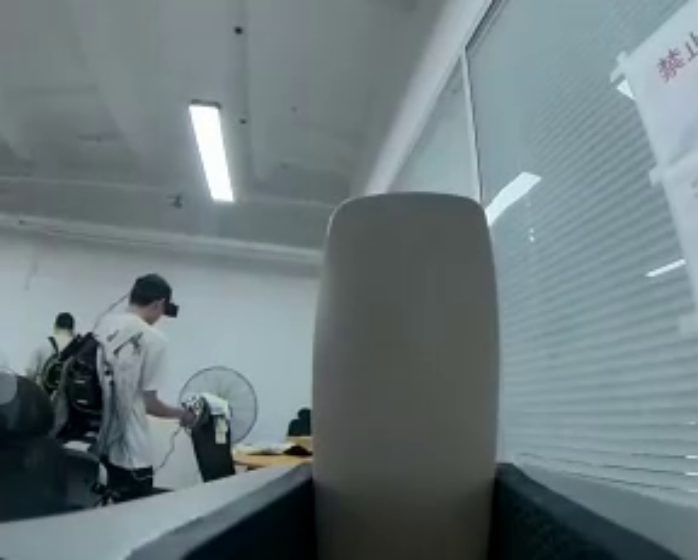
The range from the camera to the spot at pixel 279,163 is 398.1 cm.
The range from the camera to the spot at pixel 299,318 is 444.8 cm.
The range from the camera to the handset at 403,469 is 8.1 cm.
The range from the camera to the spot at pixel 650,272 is 41.6 cm.
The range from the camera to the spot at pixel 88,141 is 380.7 cm.
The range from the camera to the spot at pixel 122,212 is 411.7 cm.
